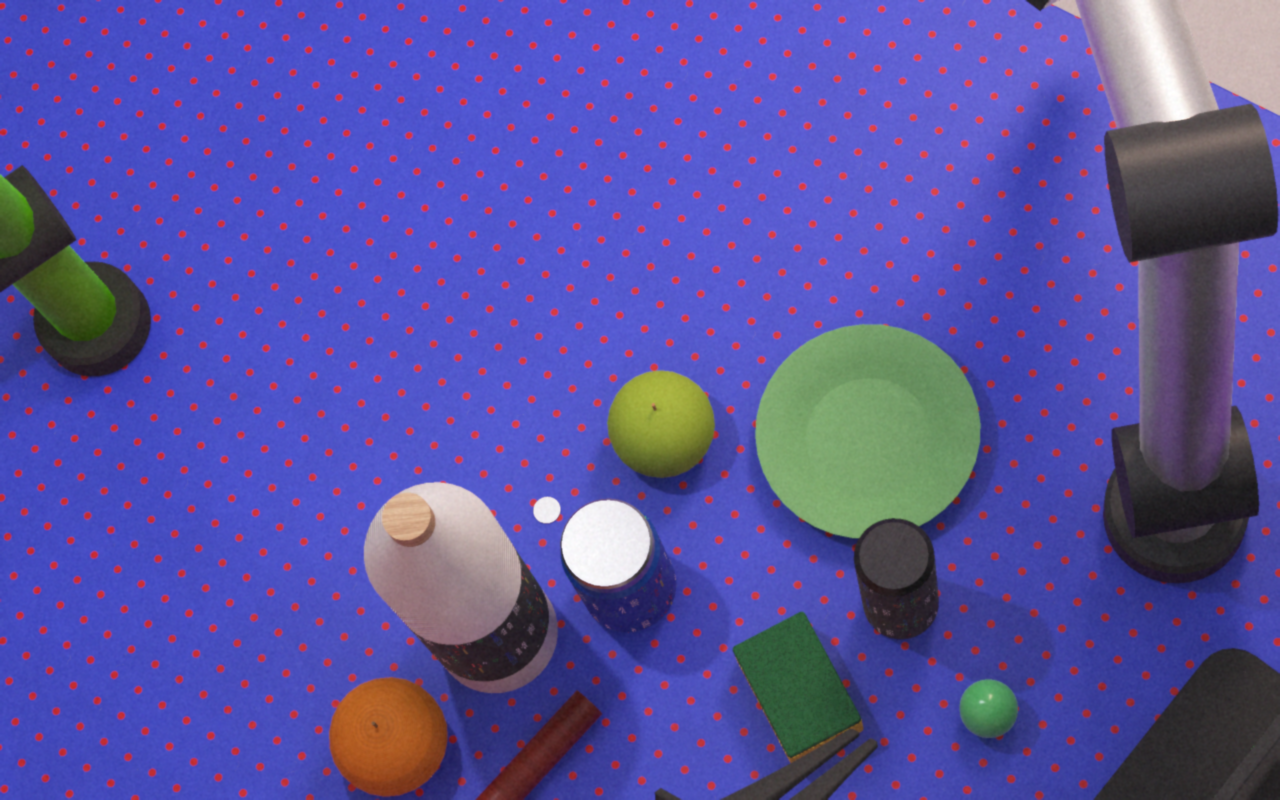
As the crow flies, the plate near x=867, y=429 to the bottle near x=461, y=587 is 1.3 feet.
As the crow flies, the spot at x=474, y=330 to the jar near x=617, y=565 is 0.9 feet.
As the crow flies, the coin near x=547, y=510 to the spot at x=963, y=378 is 1.0 feet.
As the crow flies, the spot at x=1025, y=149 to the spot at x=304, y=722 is 2.2 feet.
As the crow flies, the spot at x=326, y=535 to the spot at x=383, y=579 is 0.9 feet.
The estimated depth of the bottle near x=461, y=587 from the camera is 5.5 feet.
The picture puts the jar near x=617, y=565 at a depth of 5.9 feet.
